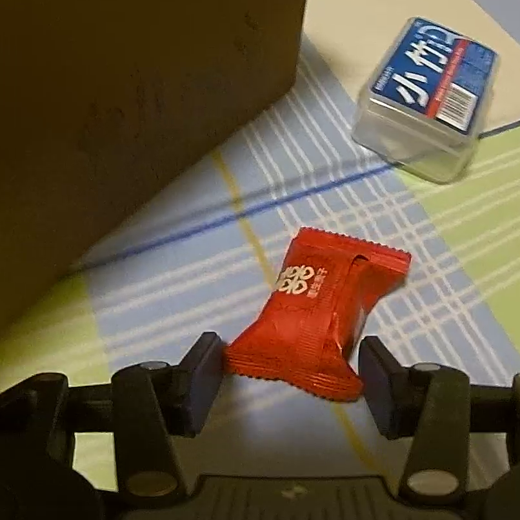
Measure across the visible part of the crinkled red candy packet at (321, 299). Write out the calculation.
Real span ≈ 5.5 cm
Opposite edges: (289, 383), (346, 236)
Apparent span = √((346 - 289)² + (383 - 236)²) = 158 px
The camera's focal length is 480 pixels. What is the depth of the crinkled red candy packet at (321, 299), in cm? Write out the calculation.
Distance = focal length · real span / apparent span = 480 · 5.5 / 158 = 16.7 cm
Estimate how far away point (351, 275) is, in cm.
15.9
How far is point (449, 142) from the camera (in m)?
0.20
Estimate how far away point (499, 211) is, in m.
0.21
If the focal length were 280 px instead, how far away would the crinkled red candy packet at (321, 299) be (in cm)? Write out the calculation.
Distance = focal length · real span / apparent span = 280 · 5.5 / 158 = 9.7 cm
